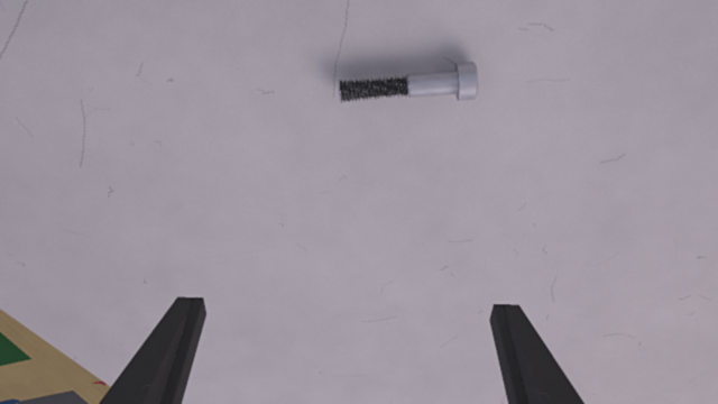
- distance from fingertips to the bolt? Answer in a sentence.
- From the end effector fingertips to the bolt it is 8.3 cm.
- how much do we shift the wrist sideways to center the fingers on pixel (505, 271)
Answer in a sentence.
- To be in line with pixel (505, 271), the fingertips should slide 6.8 cm right.
- Work out how far the gripper fingertips are from pixel (507, 204). Tell me briefly.
- Measured from the fingertips, pixel (507, 204) is 11.4 cm away.
- Which way should the end effector shift to line up with pixel (491, 348), left or right? Answer in a sentence.
- Horizontally, pixel (491, 348) is offset from the gripper to the right.
- How far forward, along the gripper's axis, is pixel (505, 271) from the tips of the jaws? Answer in a sentence.
- The approach depth from the fingertips to pixel (505, 271) is about 9.0 cm.
- Along the approach direction, how far must the gripper still advance to reach pixel (491, 348)? Answer in a sentence.
- Moving straight along its axis, the tool tip reaches the level of pixel (491, 348) after 9.2 cm.
